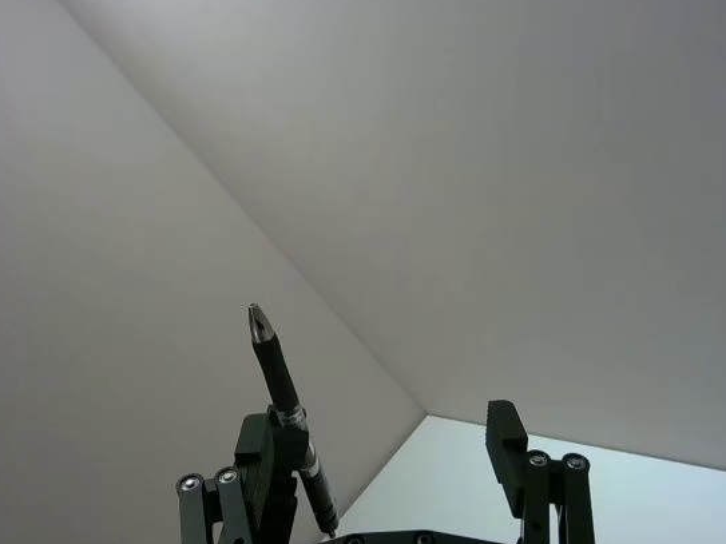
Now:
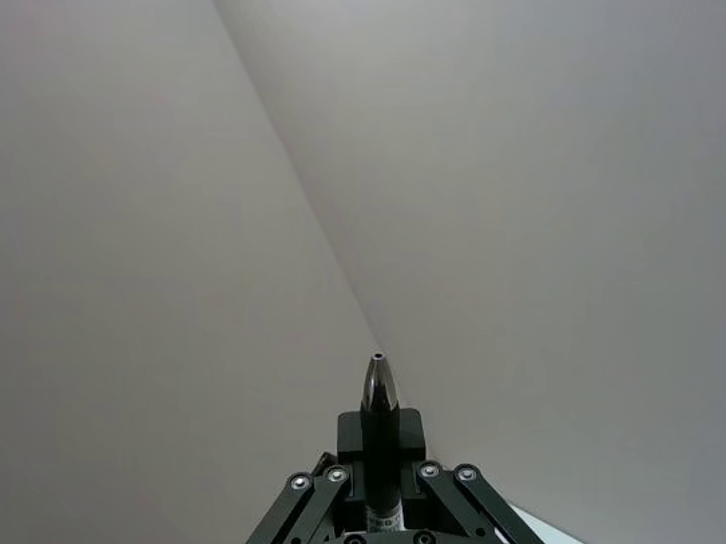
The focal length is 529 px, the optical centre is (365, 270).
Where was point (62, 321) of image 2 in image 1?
[48, 379]
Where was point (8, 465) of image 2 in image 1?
[37, 519]
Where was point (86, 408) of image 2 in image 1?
[93, 450]
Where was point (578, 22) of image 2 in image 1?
[378, 11]
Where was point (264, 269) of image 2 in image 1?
[220, 284]
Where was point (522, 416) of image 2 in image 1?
[468, 345]
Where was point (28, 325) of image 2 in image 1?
[19, 391]
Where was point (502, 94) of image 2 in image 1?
[350, 80]
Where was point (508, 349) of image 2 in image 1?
[436, 290]
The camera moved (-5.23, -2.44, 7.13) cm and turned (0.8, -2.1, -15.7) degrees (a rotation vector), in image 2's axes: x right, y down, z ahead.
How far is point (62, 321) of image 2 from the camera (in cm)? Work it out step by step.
In image 1: (48, 379)
Lens distortion: small
Without the rotation = (48, 379) rotated by (-0.8, 2.1, 15.7) degrees = (55, 299)
Parallax in y = 299 - 321 = -22 px
Pixels from centre = 299 - 270 = 29 px
Depth = (focal length * move down - pixels from centre * move ahead) / parallax = (529 * (-2.44) - 29 * 7.13) / (-22) = (-1290.76 - 206.77) / (-22) = -1497.53 / (-22) = 68.1 cm
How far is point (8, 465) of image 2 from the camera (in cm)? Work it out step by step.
In image 1: (37, 519)
Lens distortion: small
Without the rotation = (37, 519) rotated by (-0.8, 2.1, 15.7) degrees = (7, 428)
Parallax in y = 428 - 465 = -37 px
Pixels from centre = 428 - 270 = 158 px
Depth = (focal length * move down - pixels from centre * move ahead) / parallax = (529 * (-2.44) - 158 * 7.13) / (-37) = (-1290.76 - 1126.54) / (-37) = -2417.3 / (-37) = 65.3 cm
